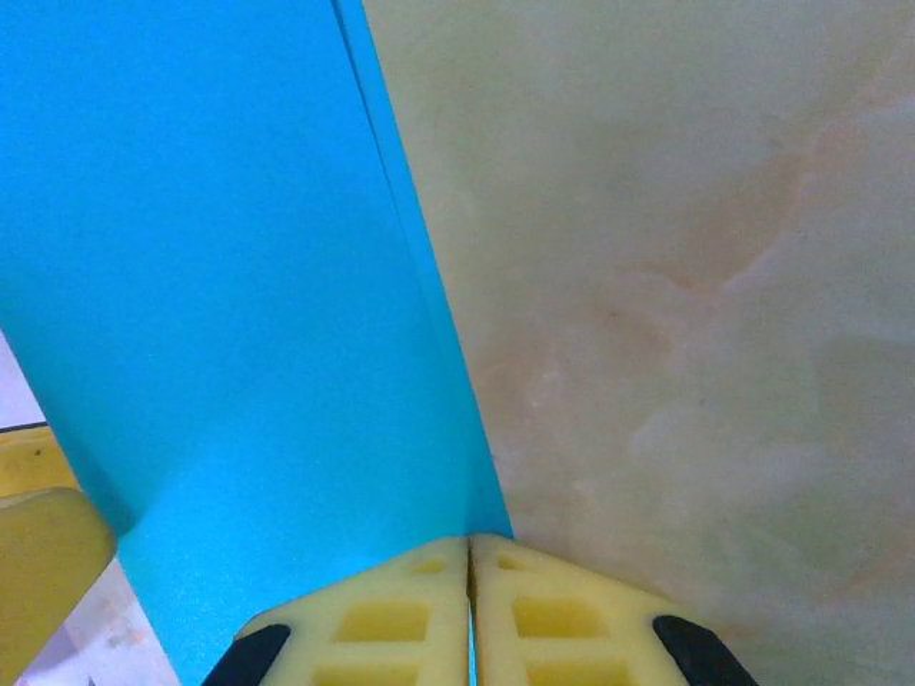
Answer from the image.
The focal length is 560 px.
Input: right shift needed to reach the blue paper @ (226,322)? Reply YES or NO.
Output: NO
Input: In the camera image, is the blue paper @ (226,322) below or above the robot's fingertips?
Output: The blue paper @ (226,322) appears above the robot's fingertips in the camera image.
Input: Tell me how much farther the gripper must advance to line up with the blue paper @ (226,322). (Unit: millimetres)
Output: 14 millimetres ahead.
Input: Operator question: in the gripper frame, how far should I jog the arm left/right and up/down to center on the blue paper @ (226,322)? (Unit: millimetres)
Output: It's 40 millimetres to the left and 38 millimetres up in the gripper's frame.
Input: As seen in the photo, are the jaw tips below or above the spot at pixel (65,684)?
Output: In the photo, the jaw tips are above the spot at pixel (65,684).
